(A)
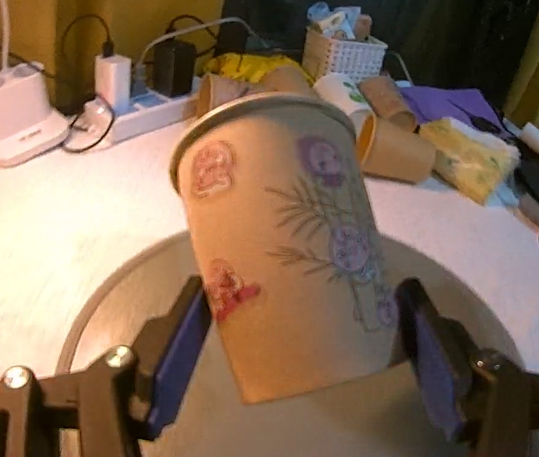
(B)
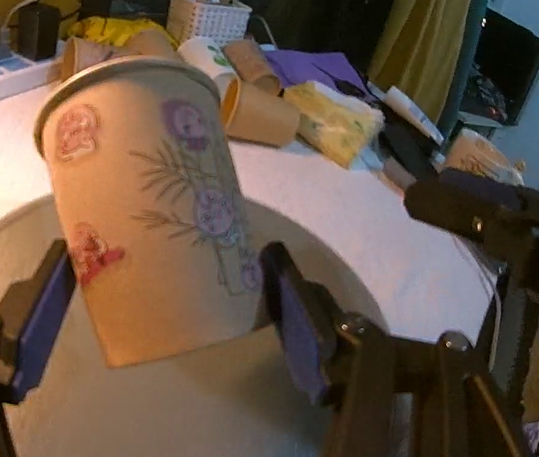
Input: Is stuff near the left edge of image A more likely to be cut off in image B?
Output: yes
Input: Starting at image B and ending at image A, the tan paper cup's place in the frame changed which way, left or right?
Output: right
